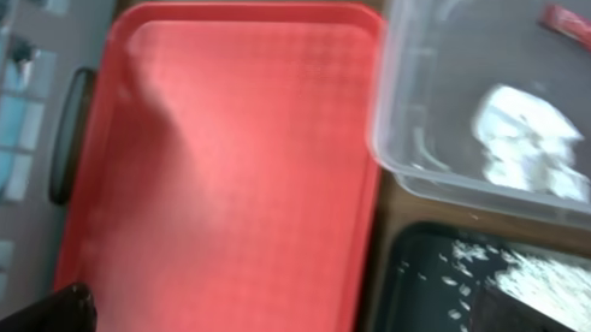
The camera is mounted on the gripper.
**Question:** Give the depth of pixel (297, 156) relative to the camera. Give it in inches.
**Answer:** 13.3 inches

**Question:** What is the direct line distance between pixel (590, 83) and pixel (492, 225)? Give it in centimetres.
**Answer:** 12.1 centimetres

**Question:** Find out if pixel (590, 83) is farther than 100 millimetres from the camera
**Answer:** yes

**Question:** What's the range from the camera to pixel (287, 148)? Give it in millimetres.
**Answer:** 342 millimetres

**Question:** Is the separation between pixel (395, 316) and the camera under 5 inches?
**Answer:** no

